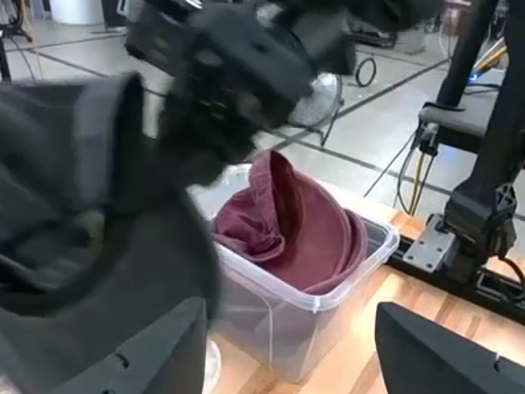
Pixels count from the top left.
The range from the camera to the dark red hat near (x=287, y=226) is 525 mm.
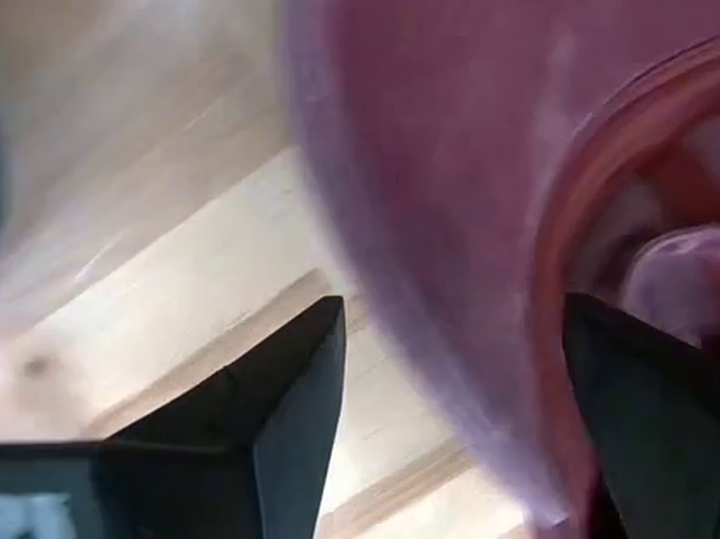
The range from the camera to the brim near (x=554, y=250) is 160 mm.
